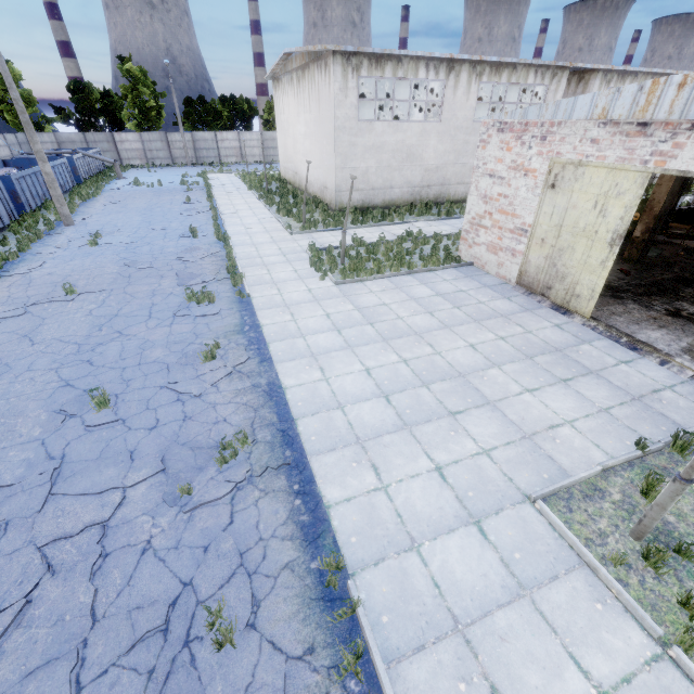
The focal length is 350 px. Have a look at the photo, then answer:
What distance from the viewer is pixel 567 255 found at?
10.4 meters

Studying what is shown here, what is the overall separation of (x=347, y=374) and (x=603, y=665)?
585 centimetres

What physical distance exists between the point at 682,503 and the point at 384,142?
21632 mm

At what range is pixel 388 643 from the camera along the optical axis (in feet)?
12.9

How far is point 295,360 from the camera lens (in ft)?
28.1

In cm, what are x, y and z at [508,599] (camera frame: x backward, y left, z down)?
(-430, -199, 312)

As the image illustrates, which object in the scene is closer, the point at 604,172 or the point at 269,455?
the point at 269,455

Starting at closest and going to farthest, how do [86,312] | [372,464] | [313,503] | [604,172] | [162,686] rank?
[162,686] → [313,503] → [372,464] → [604,172] → [86,312]

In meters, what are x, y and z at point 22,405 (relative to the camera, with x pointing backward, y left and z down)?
(-7.19, 6.73, 1.20)

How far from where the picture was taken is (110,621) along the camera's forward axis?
4.07m

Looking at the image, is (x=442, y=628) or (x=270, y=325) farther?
(x=270, y=325)

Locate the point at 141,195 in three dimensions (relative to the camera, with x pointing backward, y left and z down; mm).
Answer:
(-27094, 16045, -11811)

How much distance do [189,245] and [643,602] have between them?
18.2 metres

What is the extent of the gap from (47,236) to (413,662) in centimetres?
2278

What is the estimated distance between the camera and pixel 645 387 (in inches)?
304

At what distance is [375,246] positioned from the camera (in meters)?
15.4

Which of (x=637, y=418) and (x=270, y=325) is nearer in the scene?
(x=637, y=418)

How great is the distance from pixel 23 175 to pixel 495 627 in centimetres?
3072

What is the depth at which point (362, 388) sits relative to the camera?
302 inches

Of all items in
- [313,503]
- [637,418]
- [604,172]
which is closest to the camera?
[313,503]

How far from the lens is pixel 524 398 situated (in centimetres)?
741

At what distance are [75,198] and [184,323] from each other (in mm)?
23941

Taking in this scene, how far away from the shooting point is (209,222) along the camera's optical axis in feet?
65.6
